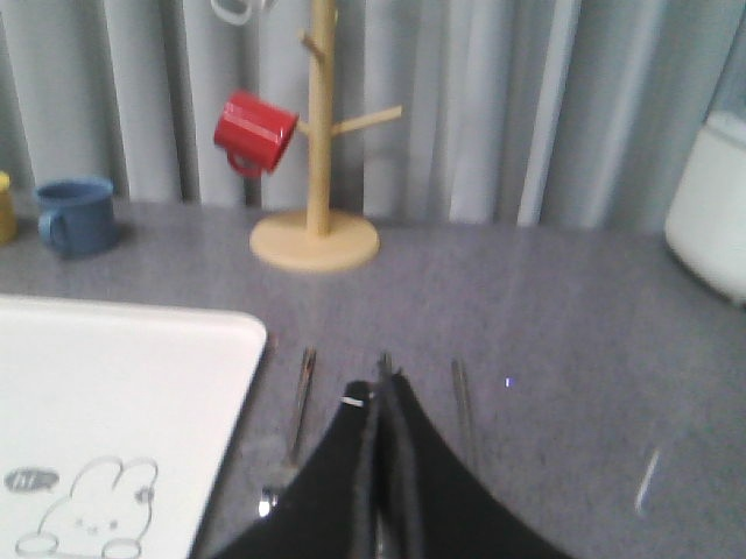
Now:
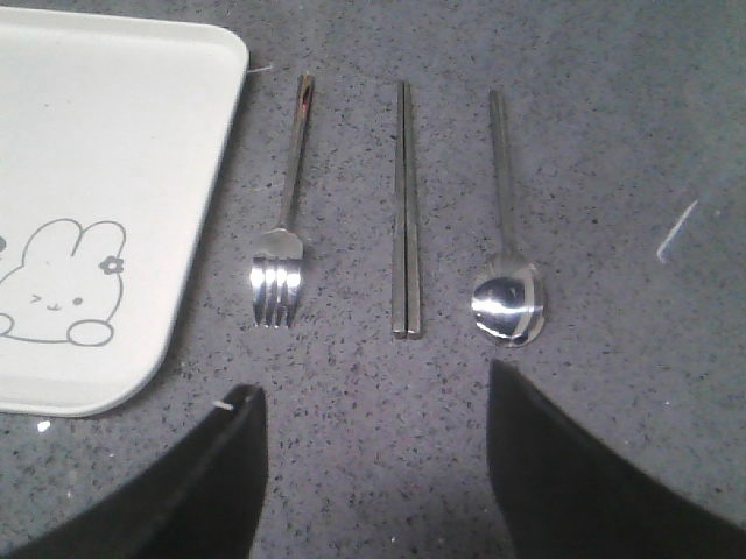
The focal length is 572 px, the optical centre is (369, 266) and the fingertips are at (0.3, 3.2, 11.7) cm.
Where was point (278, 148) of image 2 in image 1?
[285, 402]
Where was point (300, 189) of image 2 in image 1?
[302, 434]
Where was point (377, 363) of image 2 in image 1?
out of view
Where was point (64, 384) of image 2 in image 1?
out of view
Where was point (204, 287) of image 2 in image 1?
[220, 512]
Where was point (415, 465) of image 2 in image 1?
out of view
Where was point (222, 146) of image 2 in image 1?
[241, 400]
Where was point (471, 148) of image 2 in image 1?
[439, 402]
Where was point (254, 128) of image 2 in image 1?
[267, 388]
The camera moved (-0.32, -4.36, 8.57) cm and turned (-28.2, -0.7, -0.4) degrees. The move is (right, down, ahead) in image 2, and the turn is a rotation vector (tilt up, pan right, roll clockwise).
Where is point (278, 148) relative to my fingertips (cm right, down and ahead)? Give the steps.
Same point in image 1: (285, 402)
Lens distortion: small
Without the rotation = (285, 402) rotated by (28.2, 0.7, 0.4) degrees = (292, 114)
Disparity in y = 114 − 148 = -34 px
Pixels from centre = 114 − 266 = -152 px
Depth = (focal length × move down − pixels from centre × move ahead) / disparity = (572 × (-4.36) − (-152) × 8.57) / (-34) = (-2493.92 − (-1302.64)) / (-34) = -1191.28 / (-34) = 35.0 cm
Right of the camera = (x − centre x) × depth / focal length = (278 − 369) × 35.0 / 572 = -5.6 cm
Down from the camera = (y − centre y) × depth / focal length = (148 − 266) × 35.0 / 572 = -7.2 cm
From the fingertips = (right, down, depth) − fingertips = (-5.6, -7.2, 35.0) − (0.3, 3.2, 11.7) = (-5.9, -10.4, 23.3) cm
Between the fingers? no
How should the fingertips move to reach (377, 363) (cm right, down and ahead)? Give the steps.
Same point in image 1: out of view, so can't triangulate
Depth ≈ 26.7 cm
Right of the camera = (x − centre x) × depth / focal length = (377 − 369) × 26.7 / 572 = 0.4 cm
Down from the camera = (y − centre y) × depth / focal length = (363 − 266) × 26.7 / 572 = 4.5 cm
From the fingertips = (right, down, depth) − fingertips = (0.4, 4.5, 26.7) − (0.3, 3.2, 11.7) = (0.1, 1.3, 15.0) cm
Between the fingers? no
